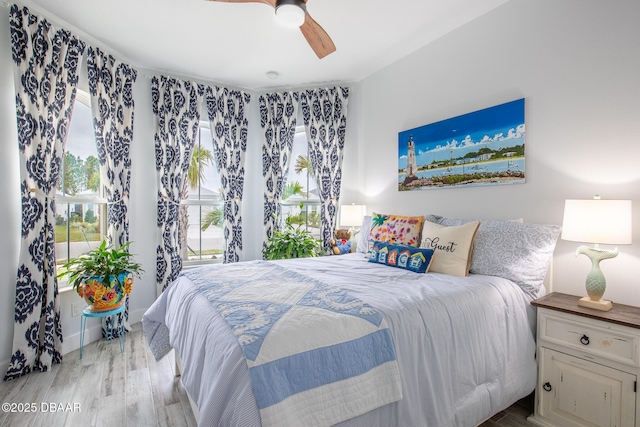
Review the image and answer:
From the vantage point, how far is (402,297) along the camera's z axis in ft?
5.36

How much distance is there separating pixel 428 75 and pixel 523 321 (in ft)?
7.70

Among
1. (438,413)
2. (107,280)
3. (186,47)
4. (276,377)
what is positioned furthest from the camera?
(186,47)

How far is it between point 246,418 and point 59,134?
2776 millimetres

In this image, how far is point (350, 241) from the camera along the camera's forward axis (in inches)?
155

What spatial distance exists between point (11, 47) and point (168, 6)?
116 centimetres

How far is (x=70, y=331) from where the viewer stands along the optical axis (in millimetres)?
2811

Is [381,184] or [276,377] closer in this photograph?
[276,377]

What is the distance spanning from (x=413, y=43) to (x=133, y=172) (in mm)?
3240

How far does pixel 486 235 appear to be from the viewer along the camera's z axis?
7.36ft

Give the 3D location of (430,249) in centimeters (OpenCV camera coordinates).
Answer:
(80, 26, 229)

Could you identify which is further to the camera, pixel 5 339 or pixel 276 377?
pixel 5 339

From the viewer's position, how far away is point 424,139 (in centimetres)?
310

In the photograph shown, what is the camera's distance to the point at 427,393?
1425mm

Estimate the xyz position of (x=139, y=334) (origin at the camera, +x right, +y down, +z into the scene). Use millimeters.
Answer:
(-1787, 1198, 3154)

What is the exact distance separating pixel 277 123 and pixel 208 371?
11.3ft

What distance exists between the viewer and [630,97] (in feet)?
6.15

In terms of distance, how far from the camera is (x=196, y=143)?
406 centimetres

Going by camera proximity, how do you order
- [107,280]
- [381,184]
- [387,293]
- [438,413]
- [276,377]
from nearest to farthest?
[276,377]
[438,413]
[387,293]
[107,280]
[381,184]

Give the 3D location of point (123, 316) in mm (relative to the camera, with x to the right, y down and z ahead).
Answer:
(-1933, 1013, 3135)

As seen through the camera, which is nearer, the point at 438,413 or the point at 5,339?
the point at 438,413

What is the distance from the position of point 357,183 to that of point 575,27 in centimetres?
249

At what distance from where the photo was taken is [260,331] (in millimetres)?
1221
